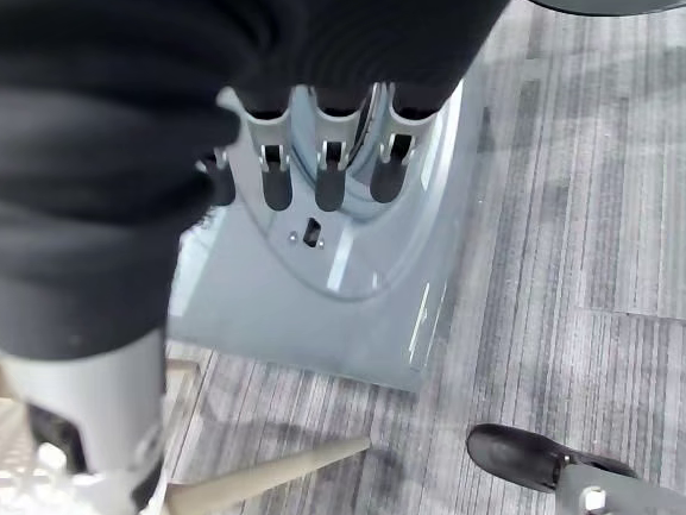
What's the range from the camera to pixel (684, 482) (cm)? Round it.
42cm

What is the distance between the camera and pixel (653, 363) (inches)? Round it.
19in

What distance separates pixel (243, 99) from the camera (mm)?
118mm

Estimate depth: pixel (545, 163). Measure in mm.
604mm

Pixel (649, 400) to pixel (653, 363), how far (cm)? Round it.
5cm

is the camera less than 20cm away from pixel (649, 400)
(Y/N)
N

